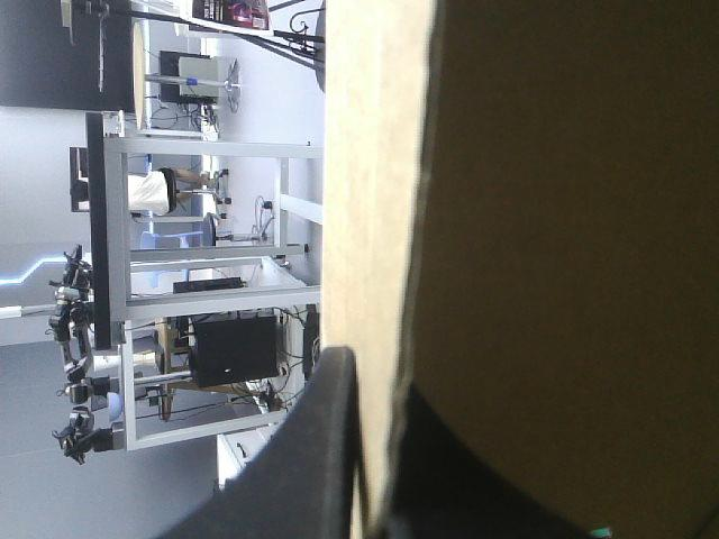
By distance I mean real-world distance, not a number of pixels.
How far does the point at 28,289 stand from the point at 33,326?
0.218 feet

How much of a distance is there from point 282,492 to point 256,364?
688mm

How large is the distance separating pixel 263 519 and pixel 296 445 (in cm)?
1.8

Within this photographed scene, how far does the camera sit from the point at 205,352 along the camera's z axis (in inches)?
27.78

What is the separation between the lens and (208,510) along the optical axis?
6.5 cm

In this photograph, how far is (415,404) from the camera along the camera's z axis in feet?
0.294

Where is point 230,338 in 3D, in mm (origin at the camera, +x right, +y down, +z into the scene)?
(-161, 126, 721)

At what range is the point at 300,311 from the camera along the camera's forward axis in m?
0.764

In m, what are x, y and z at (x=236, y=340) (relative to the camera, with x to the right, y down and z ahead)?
(-0.154, 0.129, 0.724)

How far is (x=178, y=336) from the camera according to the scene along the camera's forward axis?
718 mm

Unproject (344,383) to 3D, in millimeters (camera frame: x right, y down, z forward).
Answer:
(-2, 25, 99)

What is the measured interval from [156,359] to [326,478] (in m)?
0.699

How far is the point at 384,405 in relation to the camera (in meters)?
0.090

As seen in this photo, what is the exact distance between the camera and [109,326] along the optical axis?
629mm

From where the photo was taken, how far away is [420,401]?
0.090 m

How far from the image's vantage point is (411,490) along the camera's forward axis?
68 mm

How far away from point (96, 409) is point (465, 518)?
0.701 meters

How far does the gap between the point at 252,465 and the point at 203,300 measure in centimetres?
61.3
